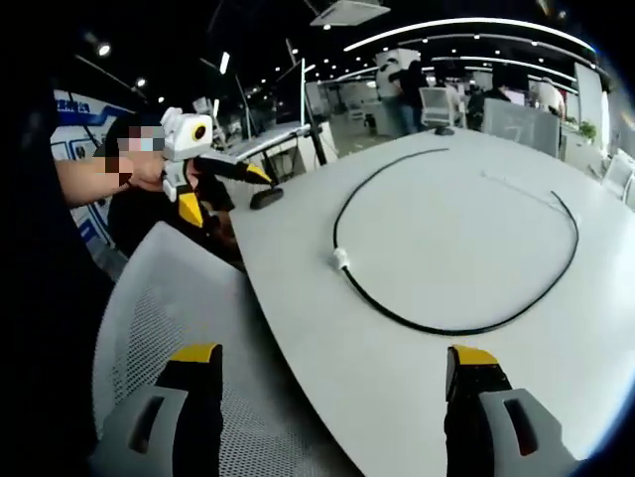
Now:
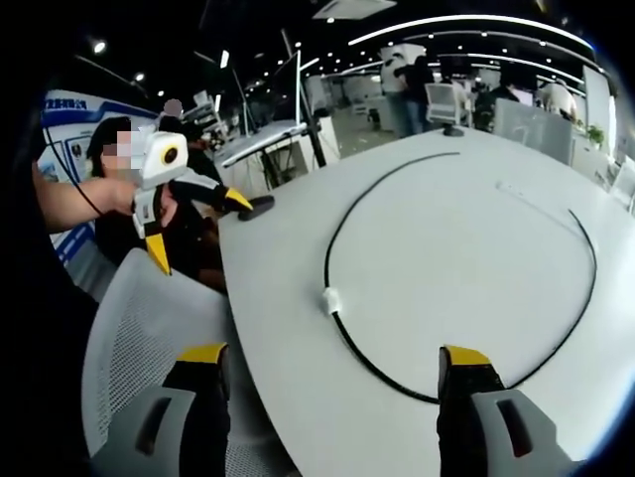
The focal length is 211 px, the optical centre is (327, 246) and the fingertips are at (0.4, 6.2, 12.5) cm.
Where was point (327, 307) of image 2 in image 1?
[337, 263]
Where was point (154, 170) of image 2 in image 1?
[184, 144]
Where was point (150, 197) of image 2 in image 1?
[179, 167]
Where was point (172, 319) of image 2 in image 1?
[191, 293]
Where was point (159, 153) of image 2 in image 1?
[190, 129]
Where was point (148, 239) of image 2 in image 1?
[181, 198]
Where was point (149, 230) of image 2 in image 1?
[181, 190]
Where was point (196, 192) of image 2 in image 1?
[220, 167]
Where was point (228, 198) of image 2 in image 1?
[249, 171]
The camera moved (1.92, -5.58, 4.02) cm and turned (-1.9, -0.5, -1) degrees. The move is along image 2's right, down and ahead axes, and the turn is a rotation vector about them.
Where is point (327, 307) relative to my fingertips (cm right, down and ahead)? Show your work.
Match in image 1: (337, 263)
Lens distortion: small
With the camera's turn undone = (337, 263) rotated by (1.9, 0.5, 1) degrees = (339, 256)
Disparity in y = 256 − 307 = -51 px
Pixels from centre = 256 − 246 = 10 px
Depth = (focal length × move down − pixels from centre × move ahead) ÷ disparity = (211 × (-5.58) − 10 × 4.02) ÷ (-51) = (-1177.38 − 40.2) ÷ (-51) = -1217.58 ÷ (-51) = 23.9 cm
Right of the camera = (x − centre x) × depth ÷ focal length = (327 − 327) × 23.9 ÷ 211 = 0.0 cm
Down from the camera = (y − centre y) × depth ÷ focal length = (307 − 246) × 23.9 ÷ 211 = 6.9 cm
From the fingertips = (right, down, depth) − fingertips = (0.0, 6.9, 23.9) − (0.4, 6.2, 12.5) = (-0.4, 0.7, 11.4) cm
Would closing now pinch that exact spot? no
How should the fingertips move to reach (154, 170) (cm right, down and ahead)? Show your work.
Match in image 1: (184, 144)
Lens distortion: too large to triangulate
Depth ≈ 17.7 cm
Right of the camera ≈ -20.9 cm
Down from the camera ≈ -9.2 cm
From the fingertips = (right, down, depth) − fingertips = (-20.9, -9.2, 17.7) − (0.4, 6.2, 12.5) = (-21.3, -15.4, 5.2) cm
Would closing now pinch that exact spot? no
